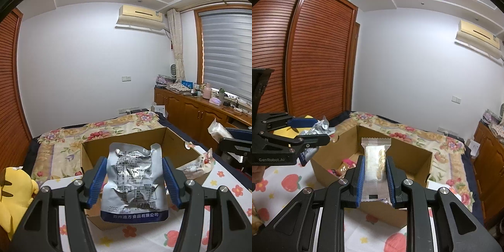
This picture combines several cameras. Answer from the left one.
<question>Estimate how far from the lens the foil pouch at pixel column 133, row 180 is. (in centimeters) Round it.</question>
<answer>That's 10 cm.</answer>
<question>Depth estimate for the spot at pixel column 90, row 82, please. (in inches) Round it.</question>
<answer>Around 73 in.</answer>
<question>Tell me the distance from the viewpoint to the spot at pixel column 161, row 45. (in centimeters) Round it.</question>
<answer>Its depth is about 193 cm.</answer>
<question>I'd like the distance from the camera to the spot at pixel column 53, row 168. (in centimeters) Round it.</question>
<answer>I'd estimate 69 cm.</answer>
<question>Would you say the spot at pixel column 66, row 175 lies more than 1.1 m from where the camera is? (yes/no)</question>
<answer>No</answer>
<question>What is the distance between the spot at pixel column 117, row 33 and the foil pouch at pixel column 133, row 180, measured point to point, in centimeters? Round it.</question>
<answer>Roughly 223 cm in a straight line.</answer>
